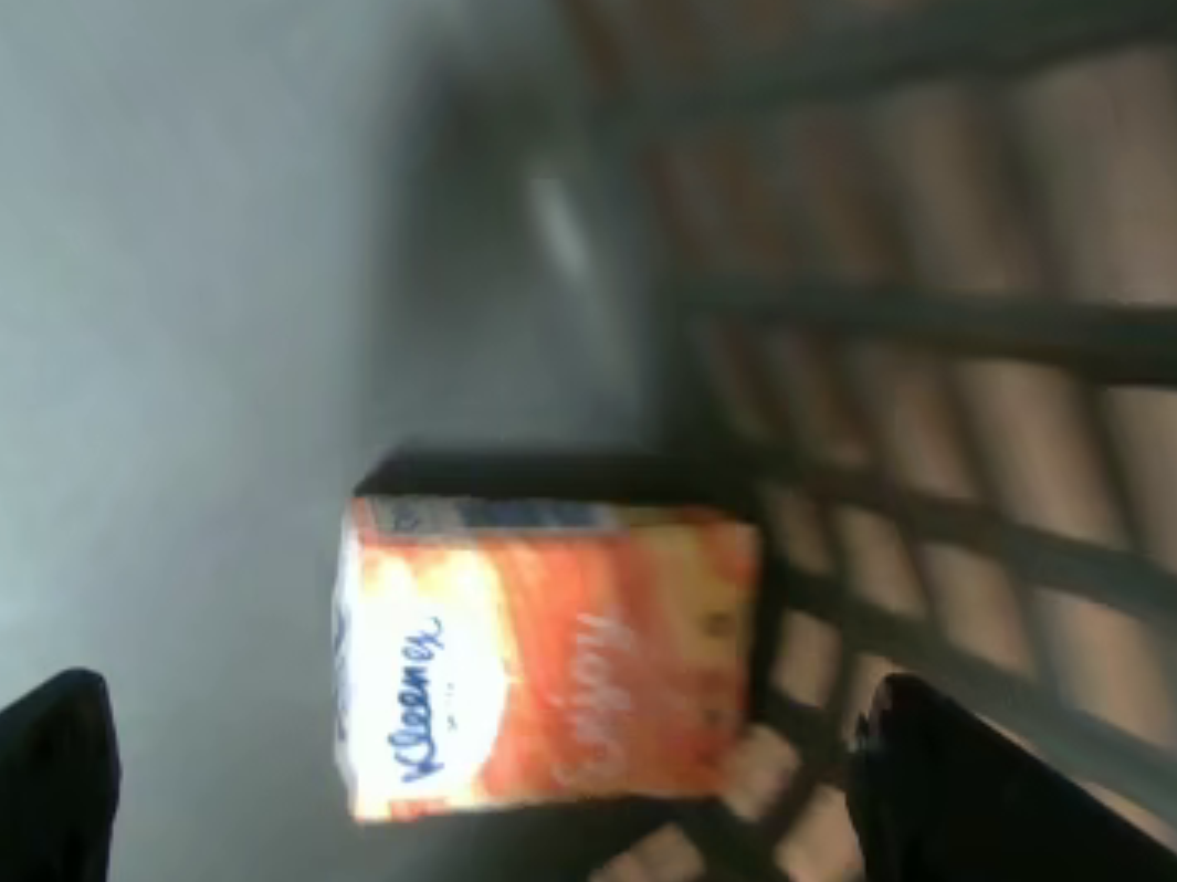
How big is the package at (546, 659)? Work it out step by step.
Real size ≈ 7.8 cm
Edge pixels: (336, 659), (747, 659)
Apparent size = 747 - 336 = 411 px
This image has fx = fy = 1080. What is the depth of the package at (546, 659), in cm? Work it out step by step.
Depth = focal length * real size / apparent size = 1080 * 7.8 / 411 = 20.5 cm
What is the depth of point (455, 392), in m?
0.212
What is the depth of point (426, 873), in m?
0.220
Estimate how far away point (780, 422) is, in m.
0.185
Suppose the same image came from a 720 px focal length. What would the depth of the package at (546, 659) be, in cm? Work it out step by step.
Depth = focal length * real size / apparent size = 720 * 7.8 / 411 = 13.7 cm
